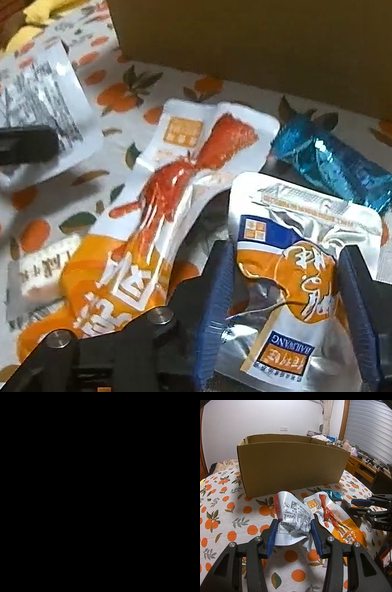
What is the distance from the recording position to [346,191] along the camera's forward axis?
0.484ft

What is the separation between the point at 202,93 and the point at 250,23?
2.40 inches

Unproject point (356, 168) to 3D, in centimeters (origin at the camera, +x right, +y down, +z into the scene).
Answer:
(7.5, -1.2, 15.2)

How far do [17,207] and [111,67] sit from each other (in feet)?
0.49

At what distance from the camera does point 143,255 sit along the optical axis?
5.66 inches

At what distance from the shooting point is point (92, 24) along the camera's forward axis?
37.2 centimetres

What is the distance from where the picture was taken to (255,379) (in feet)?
0.35

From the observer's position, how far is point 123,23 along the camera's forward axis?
25.6 cm

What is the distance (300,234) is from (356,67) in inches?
4.29

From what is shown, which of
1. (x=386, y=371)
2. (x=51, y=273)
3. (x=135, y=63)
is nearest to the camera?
(x=386, y=371)

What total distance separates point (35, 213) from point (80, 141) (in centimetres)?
5.8

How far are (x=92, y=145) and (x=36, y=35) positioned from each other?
335 mm

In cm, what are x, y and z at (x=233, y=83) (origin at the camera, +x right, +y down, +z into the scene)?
(2.4, -7.7, 23.1)

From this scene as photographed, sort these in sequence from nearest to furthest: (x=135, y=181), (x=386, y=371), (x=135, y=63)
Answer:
(x=386, y=371) → (x=135, y=181) → (x=135, y=63)

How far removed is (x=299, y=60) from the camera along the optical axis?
186 millimetres

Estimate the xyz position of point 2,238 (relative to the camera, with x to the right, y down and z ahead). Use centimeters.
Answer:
(-12.0, 2.8, 18.8)

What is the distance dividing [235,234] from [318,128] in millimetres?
78

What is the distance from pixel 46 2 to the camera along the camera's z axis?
0.60 m

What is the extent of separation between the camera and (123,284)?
0.444 ft

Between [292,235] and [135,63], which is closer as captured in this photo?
[292,235]

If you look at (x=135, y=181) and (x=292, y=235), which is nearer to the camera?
(x=292, y=235)

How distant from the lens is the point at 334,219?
0.389 ft

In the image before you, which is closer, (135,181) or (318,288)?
(318,288)
